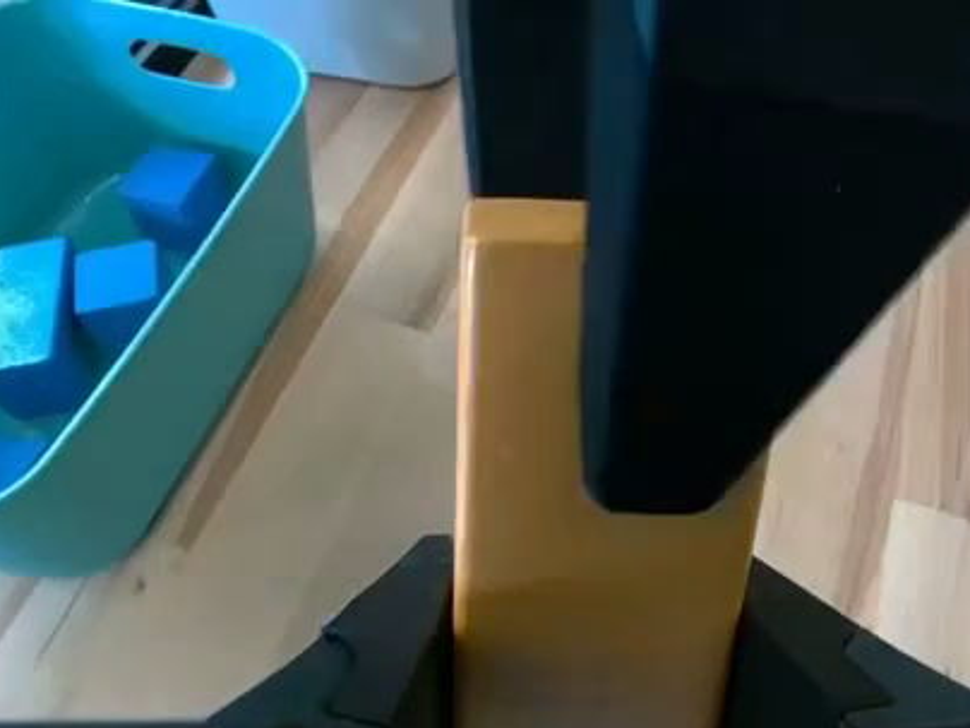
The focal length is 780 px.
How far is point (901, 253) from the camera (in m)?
0.048
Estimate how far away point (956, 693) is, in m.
0.065
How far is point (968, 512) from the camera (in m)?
0.259
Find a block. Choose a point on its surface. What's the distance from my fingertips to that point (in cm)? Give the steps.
Where the fingertips would meet: at (571, 576), depth: about 11.0 cm
Block: at (32, 376), depth: about 26.8 cm
Ahead = object depth - fingertip depth = 26.8 - 11.0 = 15.8 cm
Right of the fingertips: about -17.2 cm
Down from the fingertips: about -4.1 cm
Total distance = sqrt(ahead^2 + right^2 + down^2) = sqrt(15.8^2 + (-17.2)^2 + (-4.1)^2) = 23.7 cm
